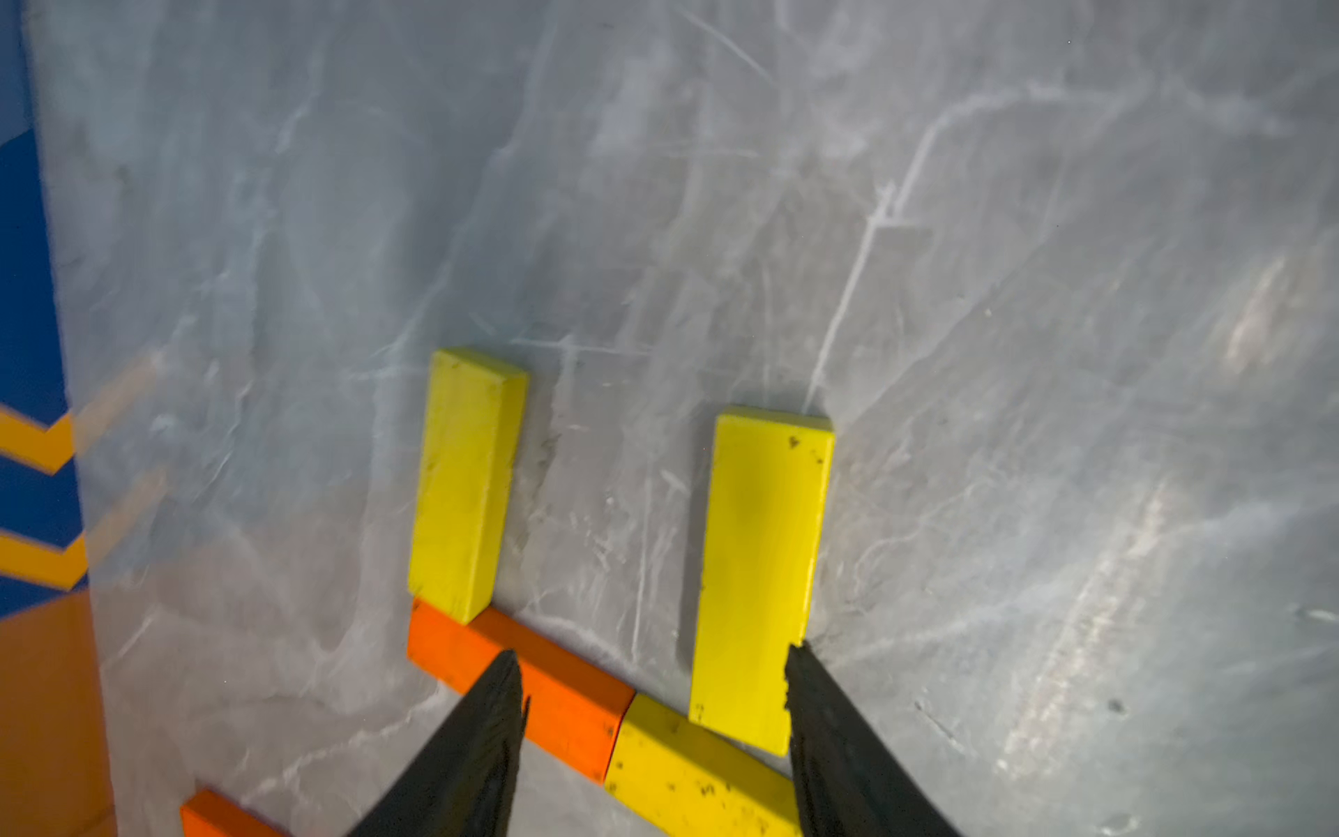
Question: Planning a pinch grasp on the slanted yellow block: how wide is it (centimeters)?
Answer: 2.9

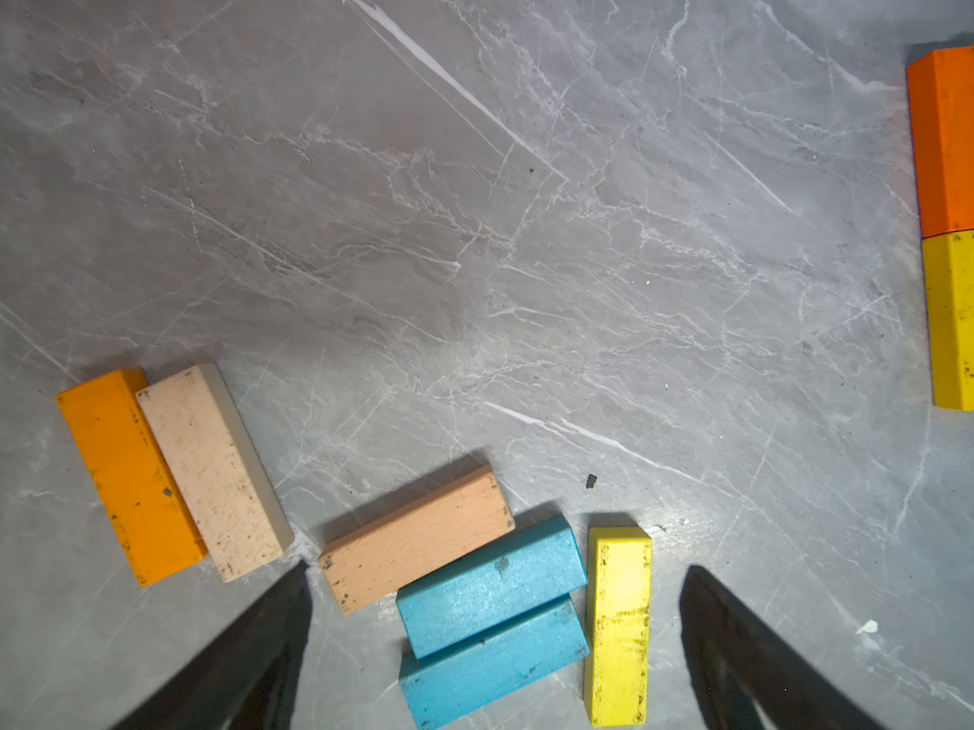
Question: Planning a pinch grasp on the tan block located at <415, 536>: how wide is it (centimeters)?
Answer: 3.2

